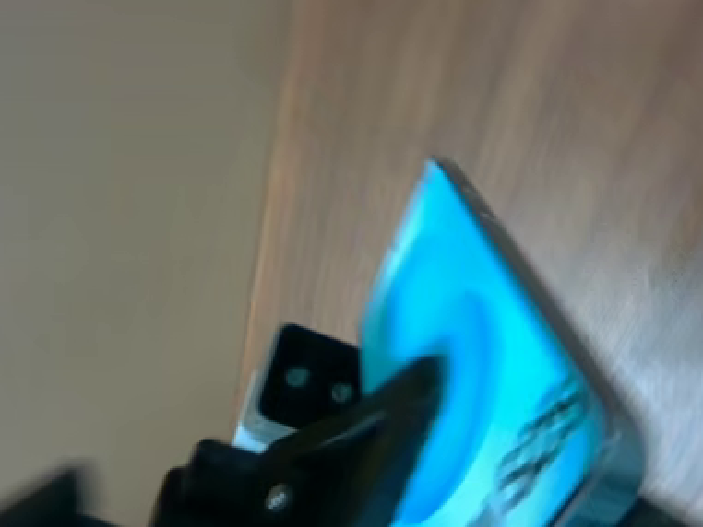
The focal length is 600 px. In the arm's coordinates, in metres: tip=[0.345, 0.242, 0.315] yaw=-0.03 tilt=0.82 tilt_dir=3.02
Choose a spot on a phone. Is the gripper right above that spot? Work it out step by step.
Phone: at (524, 481)
Spot straight below the gripper: (460, 420)
Error right in the image ≈ 0.022 m
Error up in the image ≈ 0.007 m, after correcting for the viewing angle (in raw pixels, the point is below the landing spot)
Image right, in the arm's axes = (cos(yaw), sin(yaw)) = (cos(-0.03), sin(-0.03)) = (1.000, -0.030)
Image up, in the arm's axes = (-sin(yaw), cos(yaw)) = (0.030, 1.000)
Move = error right × image right + error up × image up = 0.022 × (1.000, -0.030) + 0.007 × (0.030, 1.000) = (0.022, 0.006) m
New position = tip + move = (0.345, 0.242) + (0.022, 0.006) = (0.367, 0.248) m
Length of the move = √(0.022² + 0.006²) = 0.023 m
Lined up (within 0.02 m)? 0.023 ≥ 0.02, so no
